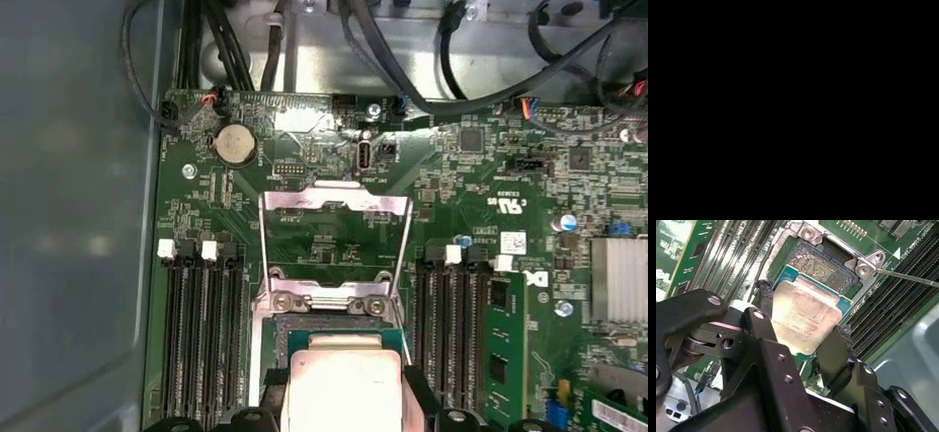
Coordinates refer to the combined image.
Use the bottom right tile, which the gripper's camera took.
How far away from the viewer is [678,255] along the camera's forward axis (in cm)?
17.8

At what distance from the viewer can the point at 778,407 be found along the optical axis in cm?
6.6

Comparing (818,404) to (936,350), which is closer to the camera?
(818,404)

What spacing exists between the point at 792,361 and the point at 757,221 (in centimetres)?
11.4

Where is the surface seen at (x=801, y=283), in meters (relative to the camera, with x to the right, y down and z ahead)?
(0.002, -0.024, 0.141)

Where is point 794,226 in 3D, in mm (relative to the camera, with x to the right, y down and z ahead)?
(-2, -66, 167)

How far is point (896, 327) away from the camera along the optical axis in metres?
0.208

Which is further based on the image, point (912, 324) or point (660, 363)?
point (912, 324)

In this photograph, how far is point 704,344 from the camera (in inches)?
3.91

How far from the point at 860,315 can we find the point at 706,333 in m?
0.134

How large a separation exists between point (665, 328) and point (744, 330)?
0.034m

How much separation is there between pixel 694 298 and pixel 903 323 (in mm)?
168

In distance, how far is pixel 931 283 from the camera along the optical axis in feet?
0.441

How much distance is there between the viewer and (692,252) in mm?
155

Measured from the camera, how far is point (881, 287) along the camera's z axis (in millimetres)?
190

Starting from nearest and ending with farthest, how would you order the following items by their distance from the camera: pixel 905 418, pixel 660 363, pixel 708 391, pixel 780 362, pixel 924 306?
pixel 660 363
pixel 780 362
pixel 905 418
pixel 924 306
pixel 708 391

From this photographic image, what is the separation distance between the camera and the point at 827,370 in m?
0.141
